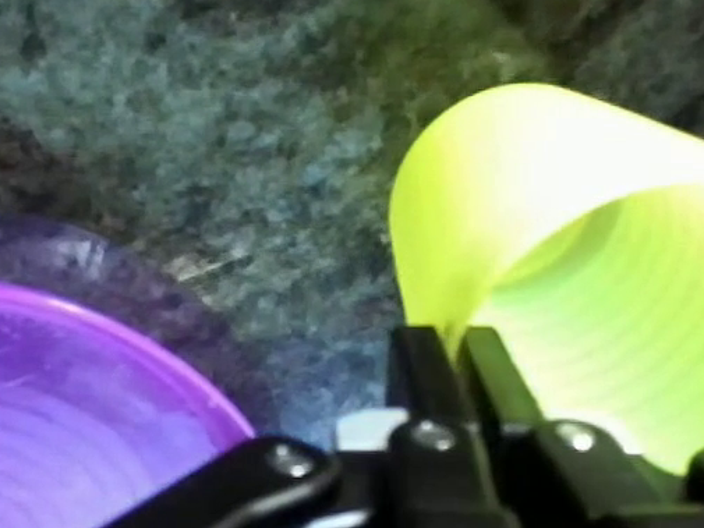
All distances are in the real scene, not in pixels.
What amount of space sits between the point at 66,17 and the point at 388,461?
0.143m

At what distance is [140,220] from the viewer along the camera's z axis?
0.805 feet

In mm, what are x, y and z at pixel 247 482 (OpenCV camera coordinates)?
(-12, 25, 114)

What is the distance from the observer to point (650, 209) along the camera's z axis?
23.3 cm

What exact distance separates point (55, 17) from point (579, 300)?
13.7 cm

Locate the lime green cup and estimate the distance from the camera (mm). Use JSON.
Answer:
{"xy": [680, 329], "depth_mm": 218}

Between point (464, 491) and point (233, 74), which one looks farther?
point (233, 74)

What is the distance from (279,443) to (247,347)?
0.144m

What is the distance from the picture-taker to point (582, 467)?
0.123 meters

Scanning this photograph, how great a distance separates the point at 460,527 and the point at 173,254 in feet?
0.529

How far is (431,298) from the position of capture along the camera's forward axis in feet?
0.576

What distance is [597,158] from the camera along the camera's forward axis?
169 mm

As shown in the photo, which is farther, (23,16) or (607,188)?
(23,16)

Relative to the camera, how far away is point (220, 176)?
0.802 feet

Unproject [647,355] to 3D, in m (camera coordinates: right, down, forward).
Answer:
(0.062, 0.020, 0.224)

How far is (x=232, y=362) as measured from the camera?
266 millimetres

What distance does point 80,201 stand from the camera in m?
0.241
